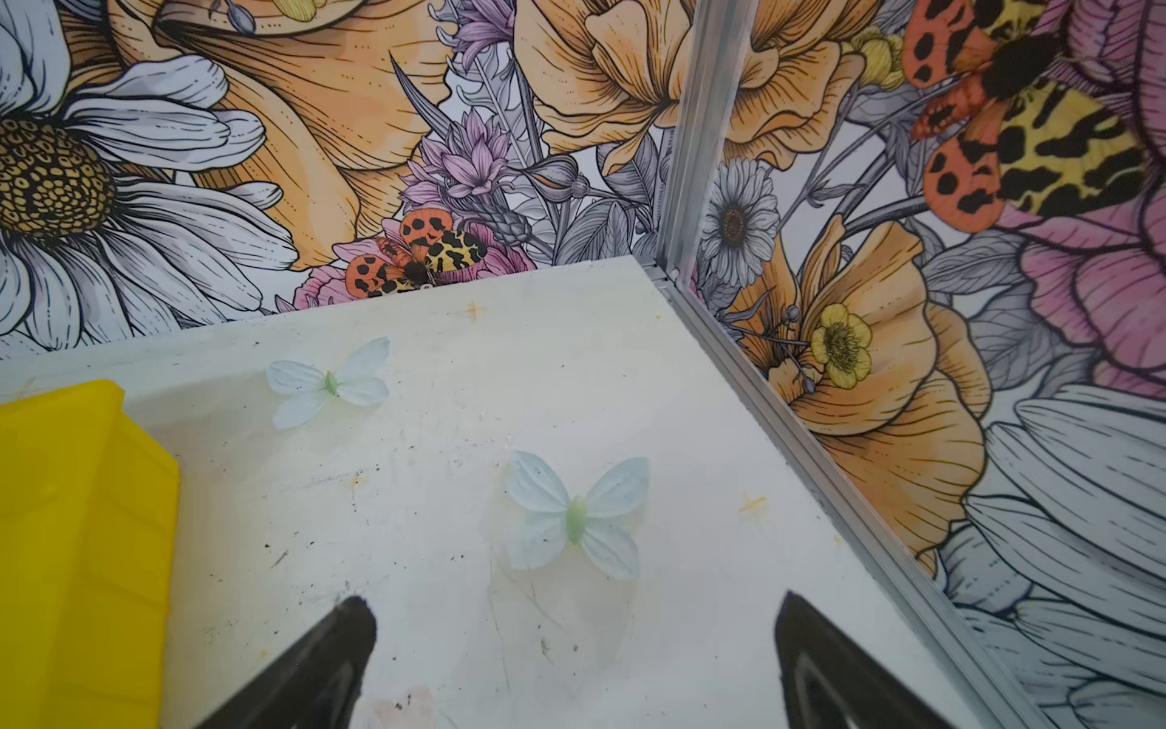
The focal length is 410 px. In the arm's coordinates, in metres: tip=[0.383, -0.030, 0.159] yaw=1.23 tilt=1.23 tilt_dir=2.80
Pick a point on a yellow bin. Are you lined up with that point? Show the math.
Yellow bin: at (107, 654)
Going straight down, the gripper lands at: (568, 713)
Gap right in the picture ≈ -0.208 m
Gap up in the picture ≈ 0.016 m
Picture right, in the arm's axes = (cos(yaw), sin(yaw)) = (cos(1.23), sin(1.23)) = (0.334, 0.942)
Picture up, in the arm's axes = (-sin(yaw), cos(yaw)) = (-0.942, 0.334)
Move = gap right × picture right + gap up × picture up = -0.208 × (0.334, 0.942) + 0.016 × (-0.942, 0.334) = (-0.085, -0.191) m
Target = tip + move = (0.383, -0.030) + (-0.085, -0.191) = (0.298, -0.221) m
Distance to move = √((-0.085)² + (-0.191)²) = 0.209 m
Lined up (within 0.02 m)? 0.209 ≥ 0.02, so no
